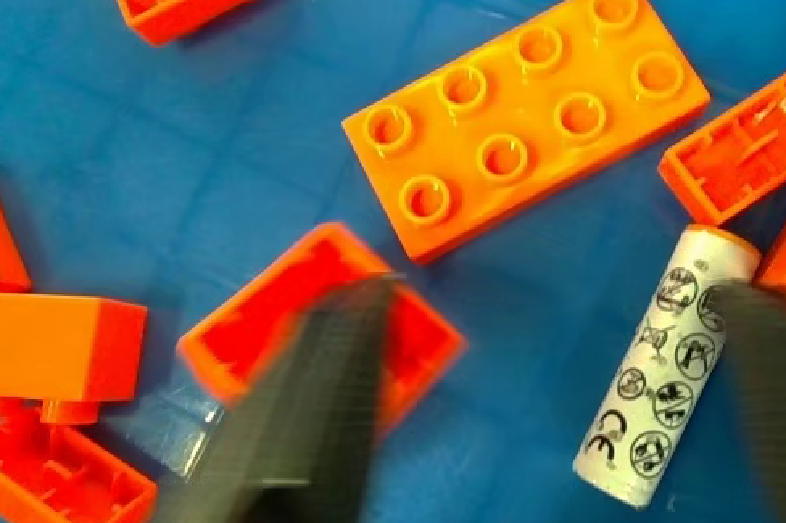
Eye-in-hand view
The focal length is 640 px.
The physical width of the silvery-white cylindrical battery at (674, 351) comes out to 1.4 cm.
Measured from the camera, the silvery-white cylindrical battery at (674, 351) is 11.1 cm away.
